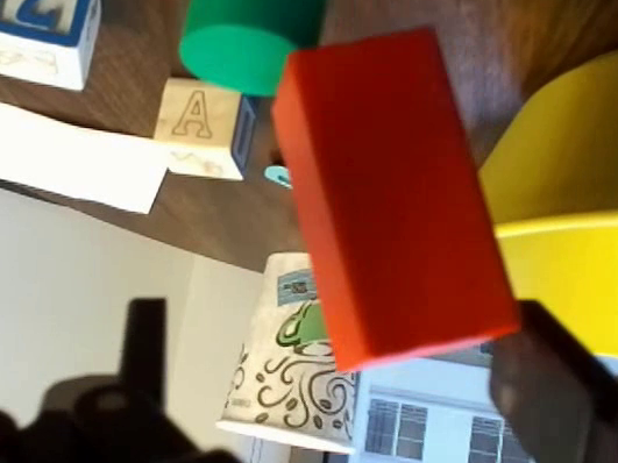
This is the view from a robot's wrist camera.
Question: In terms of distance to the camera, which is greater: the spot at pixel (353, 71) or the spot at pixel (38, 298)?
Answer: the spot at pixel (38, 298)

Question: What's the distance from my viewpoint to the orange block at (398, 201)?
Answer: around 159 mm

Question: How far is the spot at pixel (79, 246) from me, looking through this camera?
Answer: around 1785 mm

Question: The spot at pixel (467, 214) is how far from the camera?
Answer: around 161 mm

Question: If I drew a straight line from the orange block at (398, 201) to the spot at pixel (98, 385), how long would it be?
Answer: around 66 mm

